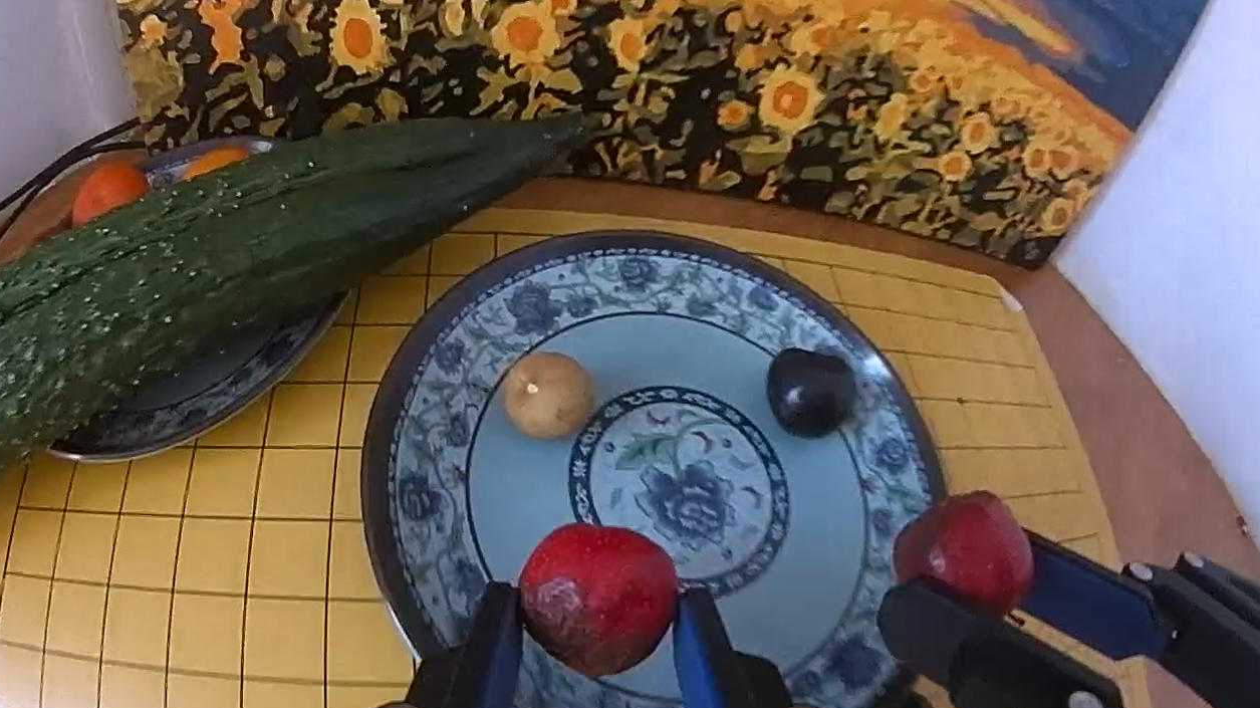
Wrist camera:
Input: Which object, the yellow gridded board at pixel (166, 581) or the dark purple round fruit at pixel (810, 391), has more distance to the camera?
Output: The dark purple round fruit sits farther back.
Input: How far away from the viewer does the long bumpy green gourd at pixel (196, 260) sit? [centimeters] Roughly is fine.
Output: Roughly 13 centimeters from the viewpoint.
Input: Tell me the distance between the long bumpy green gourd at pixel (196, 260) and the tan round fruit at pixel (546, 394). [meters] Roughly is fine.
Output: About 0.10 meters, straight-line.
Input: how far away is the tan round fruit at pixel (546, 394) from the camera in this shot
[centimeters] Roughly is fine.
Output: The camera is 16 centimeters from the tan round fruit at pixel (546, 394).
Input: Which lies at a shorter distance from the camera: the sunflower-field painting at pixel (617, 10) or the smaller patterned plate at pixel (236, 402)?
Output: That would be the smaller patterned plate.
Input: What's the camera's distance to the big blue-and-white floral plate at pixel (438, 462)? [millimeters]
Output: 162 millimeters, roughly.
